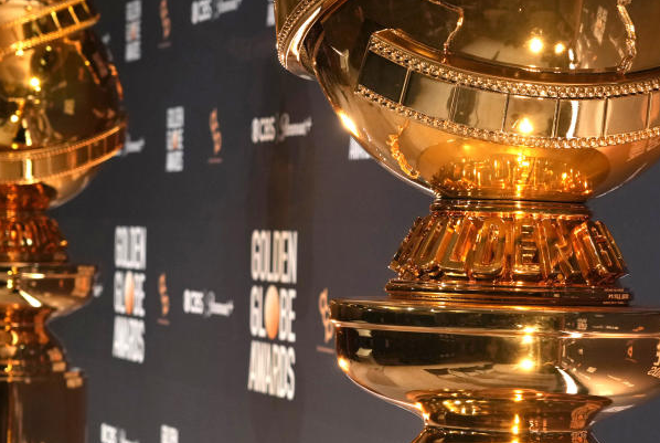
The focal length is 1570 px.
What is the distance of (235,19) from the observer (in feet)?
13.8

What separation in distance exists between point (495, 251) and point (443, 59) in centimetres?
14

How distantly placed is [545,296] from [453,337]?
0.28 ft

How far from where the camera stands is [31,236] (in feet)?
8.26

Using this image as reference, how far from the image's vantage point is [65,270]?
2479 millimetres

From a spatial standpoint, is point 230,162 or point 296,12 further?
point 230,162

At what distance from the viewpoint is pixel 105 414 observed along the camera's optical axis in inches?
206

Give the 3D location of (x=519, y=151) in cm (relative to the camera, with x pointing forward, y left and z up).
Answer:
(111, -13, 5)

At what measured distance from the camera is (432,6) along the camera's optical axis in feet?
3.56

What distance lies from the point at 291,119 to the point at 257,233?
361 millimetres

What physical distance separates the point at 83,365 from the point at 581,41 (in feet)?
15.2

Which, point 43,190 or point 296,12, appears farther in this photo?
point 43,190

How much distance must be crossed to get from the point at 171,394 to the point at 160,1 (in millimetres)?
1191

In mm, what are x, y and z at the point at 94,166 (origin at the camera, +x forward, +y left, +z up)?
(2572, 380, 90)

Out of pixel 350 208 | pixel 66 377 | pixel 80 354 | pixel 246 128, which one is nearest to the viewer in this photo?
pixel 66 377

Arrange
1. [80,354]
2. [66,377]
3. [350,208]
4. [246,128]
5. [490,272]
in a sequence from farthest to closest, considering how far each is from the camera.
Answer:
[80,354]
[246,128]
[350,208]
[66,377]
[490,272]

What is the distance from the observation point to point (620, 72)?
108 cm

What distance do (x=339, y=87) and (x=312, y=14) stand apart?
58mm

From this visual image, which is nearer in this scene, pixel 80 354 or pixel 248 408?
pixel 248 408

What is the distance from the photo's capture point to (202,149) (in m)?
4.47

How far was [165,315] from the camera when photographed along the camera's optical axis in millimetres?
4716

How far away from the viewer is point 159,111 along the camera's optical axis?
190 inches

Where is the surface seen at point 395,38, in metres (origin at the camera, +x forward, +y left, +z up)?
(1.10, -0.05, 0.13)
